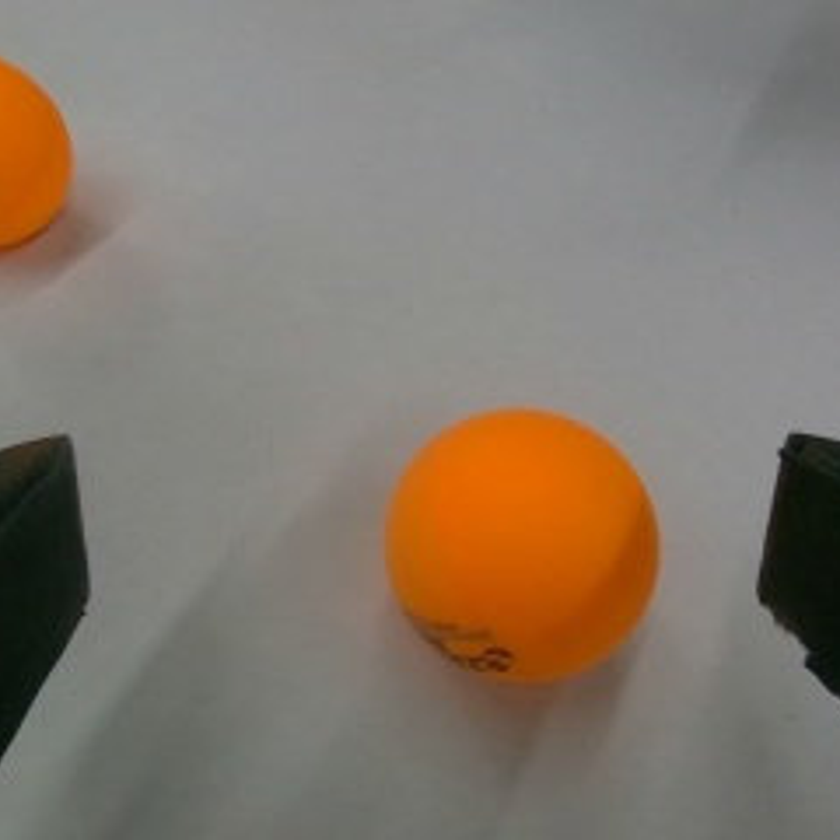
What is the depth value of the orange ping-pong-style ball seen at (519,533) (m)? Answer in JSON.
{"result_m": 0.098}
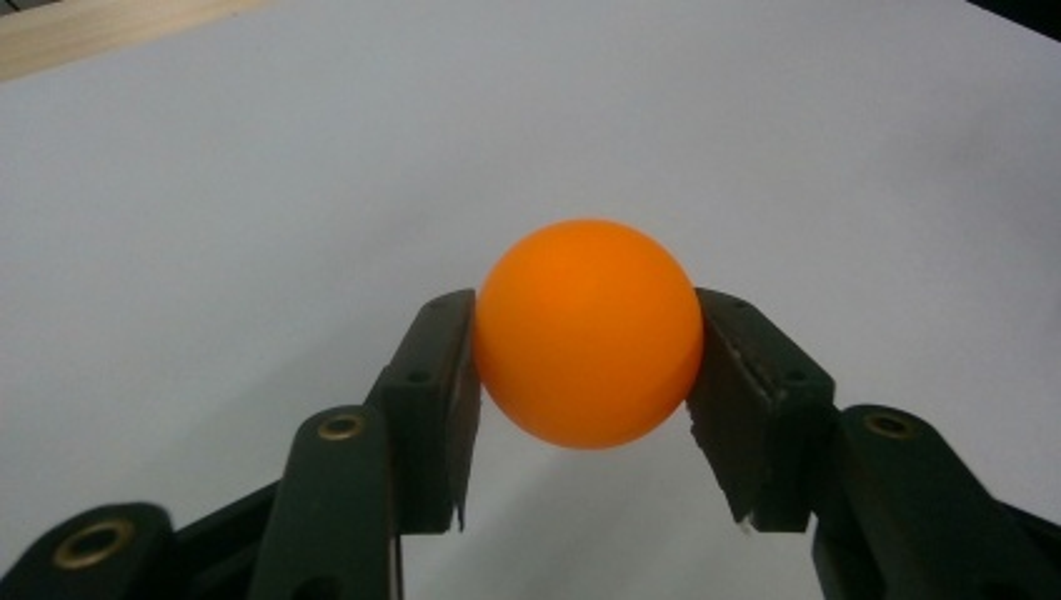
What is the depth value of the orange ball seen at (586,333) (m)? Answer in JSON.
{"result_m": 0.071}
